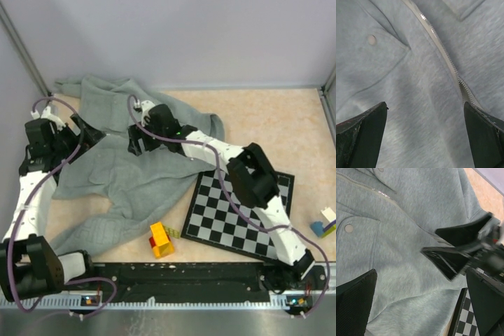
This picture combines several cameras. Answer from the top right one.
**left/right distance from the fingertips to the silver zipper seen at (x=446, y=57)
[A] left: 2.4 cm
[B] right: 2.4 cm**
B

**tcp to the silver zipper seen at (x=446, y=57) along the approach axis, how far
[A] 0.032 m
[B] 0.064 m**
B

